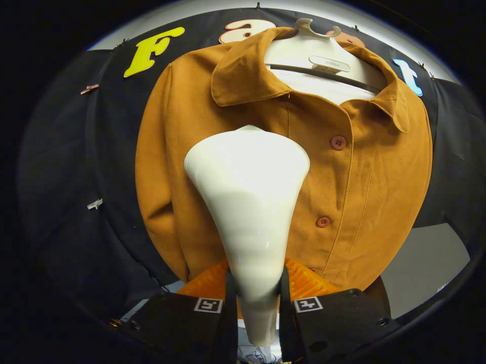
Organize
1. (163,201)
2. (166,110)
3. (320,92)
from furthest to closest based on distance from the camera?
(163,201) > (166,110) > (320,92)

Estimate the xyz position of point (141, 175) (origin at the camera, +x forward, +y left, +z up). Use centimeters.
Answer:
(17.9, 12.6, 1.1)

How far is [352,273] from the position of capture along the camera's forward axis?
0.176 meters

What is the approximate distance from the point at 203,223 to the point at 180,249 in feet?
0.284

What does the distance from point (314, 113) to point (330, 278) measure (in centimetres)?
25.1

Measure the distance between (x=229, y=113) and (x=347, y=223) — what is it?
0.594ft

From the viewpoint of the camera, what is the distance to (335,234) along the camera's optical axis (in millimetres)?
161

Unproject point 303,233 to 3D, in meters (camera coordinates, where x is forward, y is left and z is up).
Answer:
(0.166, -0.067, -0.066)

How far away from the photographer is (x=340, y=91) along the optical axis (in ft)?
0.409

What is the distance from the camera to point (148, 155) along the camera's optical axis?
17.6cm

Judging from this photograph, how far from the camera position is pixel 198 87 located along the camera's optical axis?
5.63 inches

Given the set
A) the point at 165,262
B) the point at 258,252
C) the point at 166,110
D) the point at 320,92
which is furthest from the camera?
the point at 165,262

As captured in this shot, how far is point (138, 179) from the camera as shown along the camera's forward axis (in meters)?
0.181

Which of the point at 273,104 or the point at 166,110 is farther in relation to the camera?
the point at 166,110

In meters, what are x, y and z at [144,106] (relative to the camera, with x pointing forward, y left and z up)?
(0.492, 0.386, 0.333)

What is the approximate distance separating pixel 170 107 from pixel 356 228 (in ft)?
0.862

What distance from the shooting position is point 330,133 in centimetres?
12.7

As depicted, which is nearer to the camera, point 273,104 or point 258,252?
point 258,252

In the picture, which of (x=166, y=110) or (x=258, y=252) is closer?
(x=258, y=252)

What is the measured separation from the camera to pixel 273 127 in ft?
0.442

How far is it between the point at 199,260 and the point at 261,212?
0.154m

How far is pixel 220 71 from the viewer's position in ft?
0.394

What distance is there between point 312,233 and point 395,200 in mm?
122
